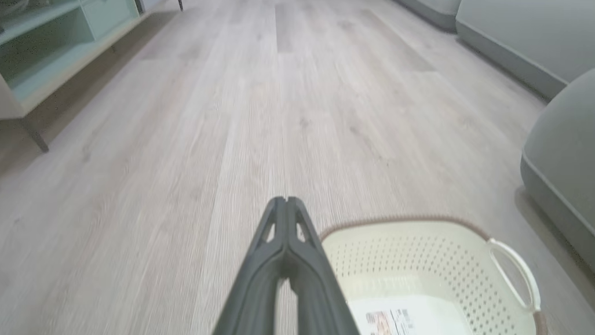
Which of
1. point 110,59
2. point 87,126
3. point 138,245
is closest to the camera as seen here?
point 138,245

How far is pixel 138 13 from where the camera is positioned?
5.073 feet

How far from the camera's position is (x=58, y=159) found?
0.892 metres

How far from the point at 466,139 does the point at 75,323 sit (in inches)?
45.03

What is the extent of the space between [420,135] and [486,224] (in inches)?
14.73

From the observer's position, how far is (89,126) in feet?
3.394

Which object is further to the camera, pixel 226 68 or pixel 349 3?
pixel 349 3

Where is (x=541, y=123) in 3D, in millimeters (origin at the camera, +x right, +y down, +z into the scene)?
(547, -98, 621)

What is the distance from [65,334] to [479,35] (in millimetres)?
1925

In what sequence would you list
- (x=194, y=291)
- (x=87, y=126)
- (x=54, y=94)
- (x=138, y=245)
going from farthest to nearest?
(x=54, y=94) → (x=87, y=126) → (x=138, y=245) → (x=194, y=291)

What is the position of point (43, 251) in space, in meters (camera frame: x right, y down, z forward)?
(-0.602, 0.200, 0.634)

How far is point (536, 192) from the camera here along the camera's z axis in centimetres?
64.6

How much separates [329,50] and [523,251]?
4.343ft

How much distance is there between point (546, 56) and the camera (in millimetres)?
1049

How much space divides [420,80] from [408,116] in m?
0.335

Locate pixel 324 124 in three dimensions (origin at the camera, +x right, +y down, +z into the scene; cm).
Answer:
(9.5, -15.3, 101.4)

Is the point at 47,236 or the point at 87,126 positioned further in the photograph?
the point at 87,126

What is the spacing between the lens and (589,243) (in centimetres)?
51.8

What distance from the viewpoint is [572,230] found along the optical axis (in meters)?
0.559

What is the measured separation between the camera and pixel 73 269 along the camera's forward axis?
60.2cm

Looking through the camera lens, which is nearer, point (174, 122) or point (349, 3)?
point (174, 122)

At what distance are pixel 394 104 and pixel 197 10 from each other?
2037mm

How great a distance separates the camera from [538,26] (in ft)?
3.559
